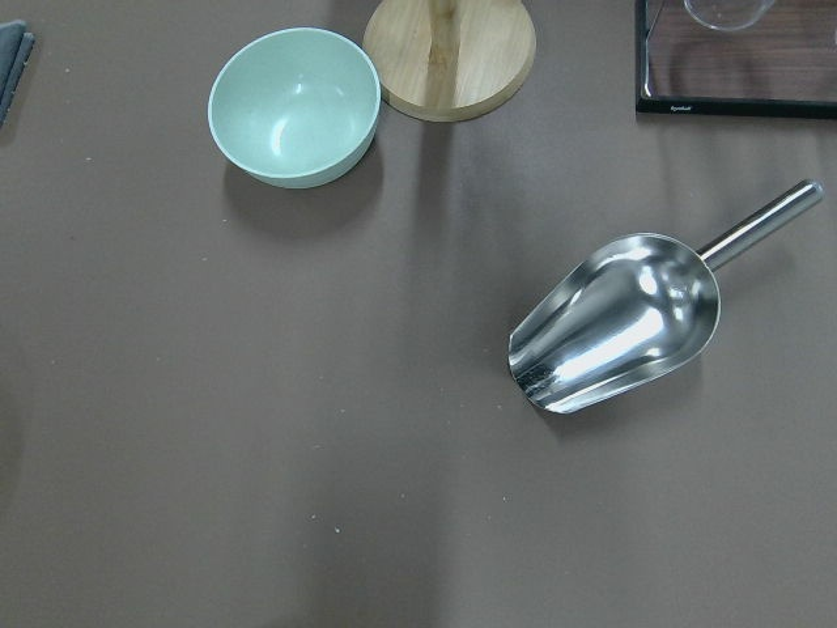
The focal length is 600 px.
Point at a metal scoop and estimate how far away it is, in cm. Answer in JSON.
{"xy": [634, 313], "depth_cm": 42.1}
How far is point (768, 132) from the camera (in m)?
0.475
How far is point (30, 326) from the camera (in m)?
0.486
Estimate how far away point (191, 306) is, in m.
0.478
